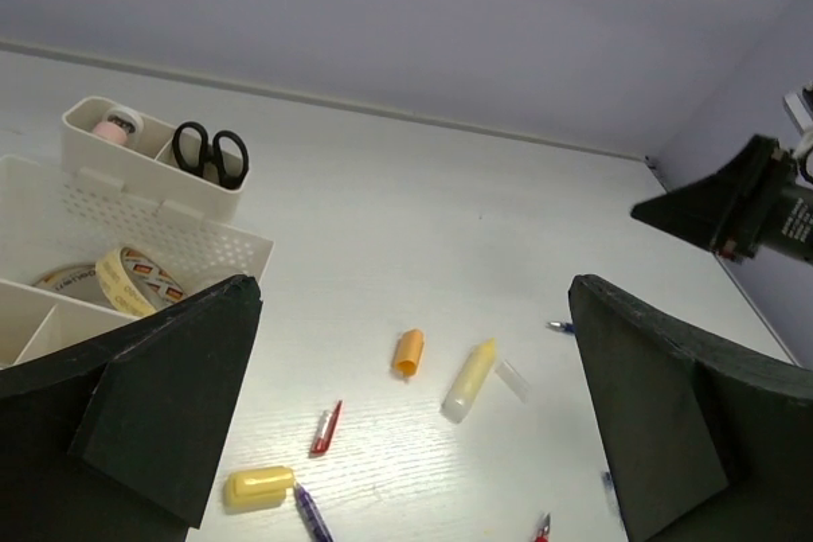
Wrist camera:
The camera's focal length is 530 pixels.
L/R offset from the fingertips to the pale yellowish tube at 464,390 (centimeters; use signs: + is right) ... 3.5
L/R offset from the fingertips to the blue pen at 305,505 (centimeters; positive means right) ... -8.8
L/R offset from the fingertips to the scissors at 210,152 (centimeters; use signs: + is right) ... -16.6
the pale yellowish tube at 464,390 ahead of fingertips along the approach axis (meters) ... 0.112
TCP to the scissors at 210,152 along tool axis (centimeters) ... 21.7
